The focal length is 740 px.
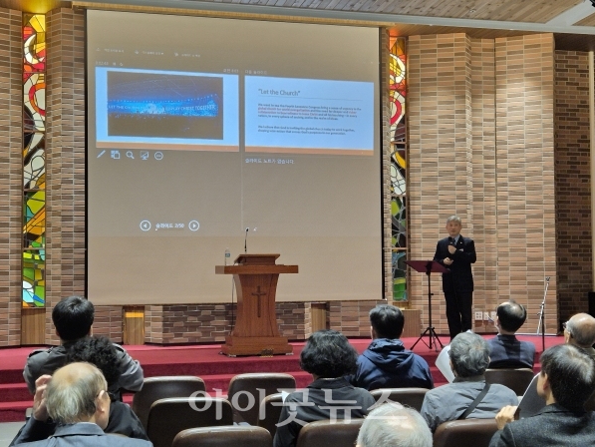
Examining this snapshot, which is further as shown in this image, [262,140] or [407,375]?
[262,140]

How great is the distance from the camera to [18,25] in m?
8.42

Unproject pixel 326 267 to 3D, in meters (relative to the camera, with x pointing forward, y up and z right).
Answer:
(8.49, -0.51, 0.33)

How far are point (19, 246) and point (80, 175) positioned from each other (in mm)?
1087

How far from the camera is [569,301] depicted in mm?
10021

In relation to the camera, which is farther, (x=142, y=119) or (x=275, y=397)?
(x=142, y=119)

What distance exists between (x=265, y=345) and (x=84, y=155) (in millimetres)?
3071

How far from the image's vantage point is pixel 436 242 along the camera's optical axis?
9405 mm

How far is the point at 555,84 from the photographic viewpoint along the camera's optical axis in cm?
1001

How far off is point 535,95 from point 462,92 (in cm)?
95

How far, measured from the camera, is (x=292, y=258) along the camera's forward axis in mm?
8367

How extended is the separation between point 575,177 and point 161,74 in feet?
19.0

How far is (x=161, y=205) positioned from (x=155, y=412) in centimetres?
493

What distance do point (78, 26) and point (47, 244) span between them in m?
2.48

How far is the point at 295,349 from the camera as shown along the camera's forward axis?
7770mm

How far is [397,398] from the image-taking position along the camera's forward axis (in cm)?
342

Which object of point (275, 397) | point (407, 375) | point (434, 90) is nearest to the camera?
point (275, 397)

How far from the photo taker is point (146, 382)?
148 inches

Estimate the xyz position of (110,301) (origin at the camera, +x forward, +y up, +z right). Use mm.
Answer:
(7849, -835, -1999)

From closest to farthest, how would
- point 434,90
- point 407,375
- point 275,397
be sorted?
point 275,397 < point 407,375 < point 434,90

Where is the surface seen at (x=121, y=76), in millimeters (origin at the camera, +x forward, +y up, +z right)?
(7853, 1569, -1883)

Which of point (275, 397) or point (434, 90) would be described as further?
point (434, 90)

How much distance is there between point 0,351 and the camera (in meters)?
7.99
